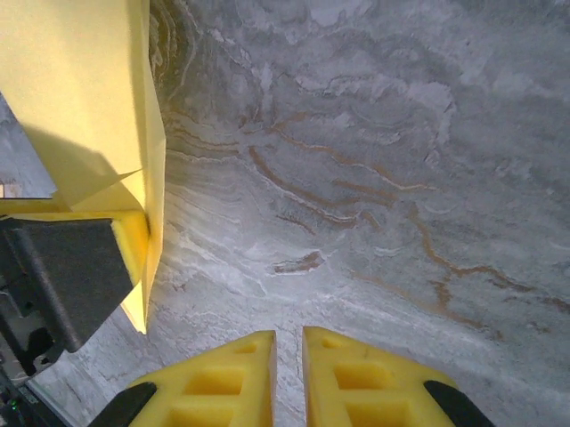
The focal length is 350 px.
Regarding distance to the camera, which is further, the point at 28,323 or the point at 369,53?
the point at 28,323

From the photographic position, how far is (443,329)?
0.348 feet

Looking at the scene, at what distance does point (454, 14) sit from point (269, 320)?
0.13m

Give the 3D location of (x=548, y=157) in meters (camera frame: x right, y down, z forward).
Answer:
(0.064, -0.014, 0.084)

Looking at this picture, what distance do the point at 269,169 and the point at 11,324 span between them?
0.12m

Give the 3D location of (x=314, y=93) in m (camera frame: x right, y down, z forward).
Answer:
(0.010, -0.041, 0.119)

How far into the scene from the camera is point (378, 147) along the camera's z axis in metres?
0.11

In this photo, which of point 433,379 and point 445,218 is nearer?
point 433,379

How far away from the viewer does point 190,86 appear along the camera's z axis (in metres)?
0.15

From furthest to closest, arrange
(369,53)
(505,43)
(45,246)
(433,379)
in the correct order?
(45,246) → (369,53) → (505,43) → (433,379)

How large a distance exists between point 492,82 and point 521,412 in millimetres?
91

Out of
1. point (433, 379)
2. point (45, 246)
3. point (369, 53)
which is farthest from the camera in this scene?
point (45, 246)

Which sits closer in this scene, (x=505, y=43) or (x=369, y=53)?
(x=505, y=43)

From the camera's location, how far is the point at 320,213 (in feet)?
0.41

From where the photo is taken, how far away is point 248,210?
0.480 ft

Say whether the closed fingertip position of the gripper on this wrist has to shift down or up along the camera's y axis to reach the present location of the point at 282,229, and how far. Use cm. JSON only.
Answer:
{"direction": "up", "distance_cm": 2.9}

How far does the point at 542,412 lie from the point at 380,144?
3.42 inches

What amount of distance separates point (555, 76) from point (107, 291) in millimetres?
174

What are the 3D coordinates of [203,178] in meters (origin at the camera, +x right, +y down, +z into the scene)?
(-0.038, -0.016, 0.160)

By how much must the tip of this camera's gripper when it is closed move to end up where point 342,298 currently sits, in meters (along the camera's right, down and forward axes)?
(0.019, -0.005, 0.033)

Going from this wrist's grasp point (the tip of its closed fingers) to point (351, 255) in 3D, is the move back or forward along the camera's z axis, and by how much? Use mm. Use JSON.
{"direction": "forward", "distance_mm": 27}

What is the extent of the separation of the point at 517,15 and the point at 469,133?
0.03m

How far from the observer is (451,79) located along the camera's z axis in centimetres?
9.4

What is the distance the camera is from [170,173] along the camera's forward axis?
174 millimetres

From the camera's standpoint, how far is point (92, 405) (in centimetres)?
29.0

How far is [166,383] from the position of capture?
0.212ft

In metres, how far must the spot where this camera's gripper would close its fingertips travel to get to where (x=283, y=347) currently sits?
0.06
